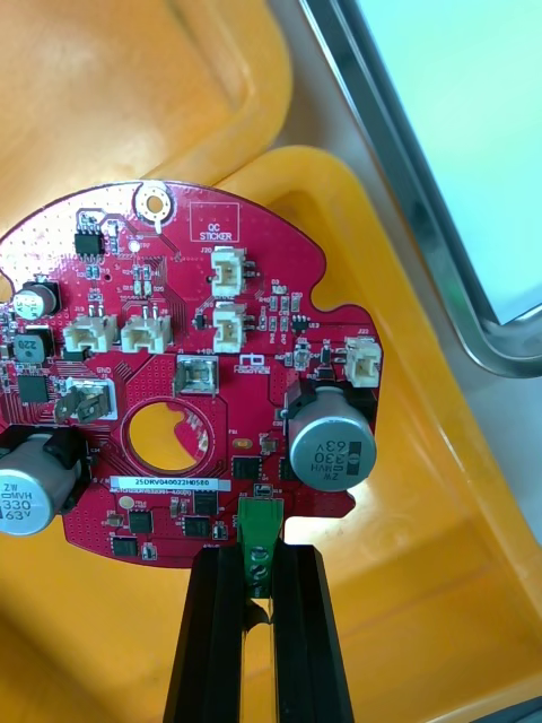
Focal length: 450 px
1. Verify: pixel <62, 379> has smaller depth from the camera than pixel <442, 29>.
Yes
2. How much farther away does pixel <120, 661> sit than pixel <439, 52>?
About 11.7 cm
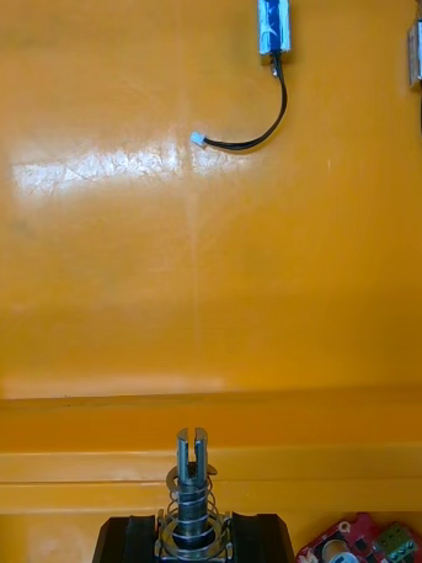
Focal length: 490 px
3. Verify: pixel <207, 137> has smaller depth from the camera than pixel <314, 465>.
No
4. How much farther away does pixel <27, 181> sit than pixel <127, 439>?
About 4.7 cm
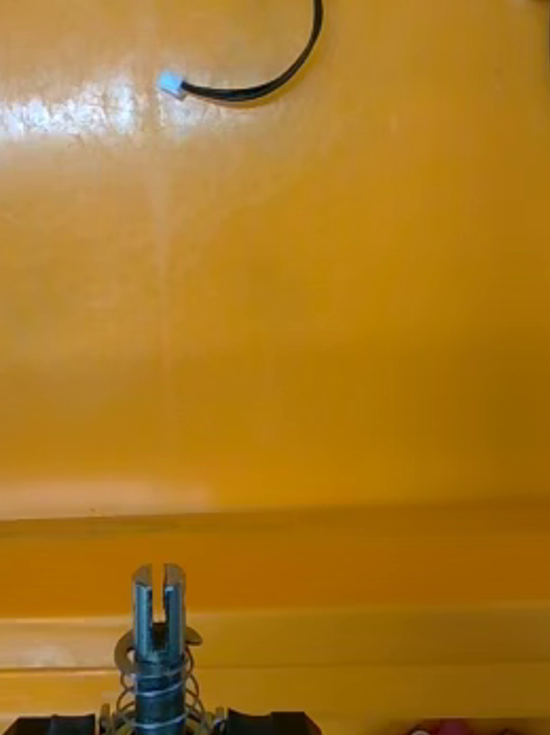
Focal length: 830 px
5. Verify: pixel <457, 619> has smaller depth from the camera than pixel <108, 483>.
Yes
